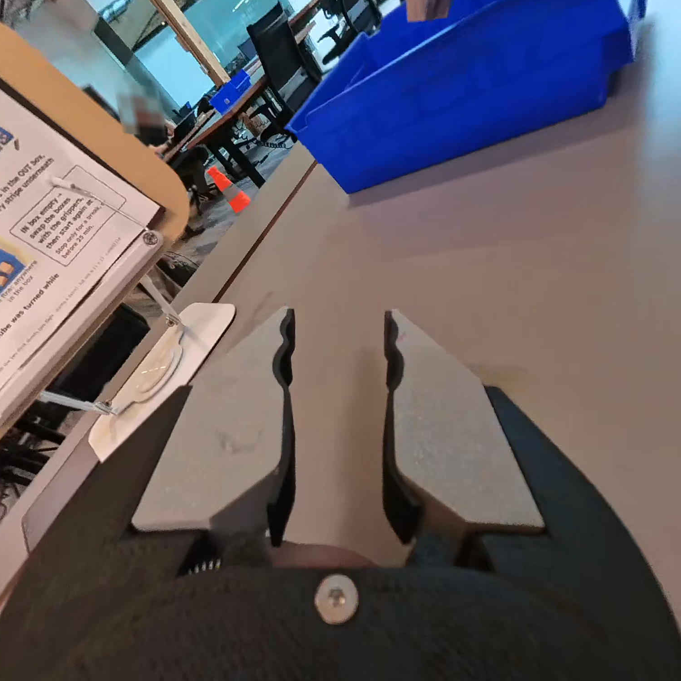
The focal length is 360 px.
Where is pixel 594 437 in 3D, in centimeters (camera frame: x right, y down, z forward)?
(10.7, 4.1, 15.3)

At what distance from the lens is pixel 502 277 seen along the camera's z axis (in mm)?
234

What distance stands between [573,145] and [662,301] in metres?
0.162

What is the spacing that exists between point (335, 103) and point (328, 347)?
0.772ft

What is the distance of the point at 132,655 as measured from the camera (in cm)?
4.4

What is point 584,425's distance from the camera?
0.157m

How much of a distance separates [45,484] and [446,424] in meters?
0.593

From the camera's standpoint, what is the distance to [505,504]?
0.216 feet

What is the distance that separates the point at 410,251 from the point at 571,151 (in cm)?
13.2

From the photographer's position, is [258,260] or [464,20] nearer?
[464,20]

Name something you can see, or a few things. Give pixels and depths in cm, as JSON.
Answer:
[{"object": "grey bench", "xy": [518, 287], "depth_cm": 22.2}, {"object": "white stand", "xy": [170, 362], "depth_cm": 44.5}, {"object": "instruction sheet", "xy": [1, 263], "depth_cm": 29.8}, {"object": "orange cone", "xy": [229, 188], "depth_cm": 184.7}]

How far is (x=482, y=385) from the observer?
0.093 meters

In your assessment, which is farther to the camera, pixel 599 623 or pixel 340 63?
pixel 340 63

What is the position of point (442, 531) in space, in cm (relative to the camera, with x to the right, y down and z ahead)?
(1.8, 3.4, 6.5)

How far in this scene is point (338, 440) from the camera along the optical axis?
232mm

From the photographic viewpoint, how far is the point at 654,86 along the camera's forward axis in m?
0.256

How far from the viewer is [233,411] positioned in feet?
0.279

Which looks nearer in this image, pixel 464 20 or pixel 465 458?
pixel 465 458
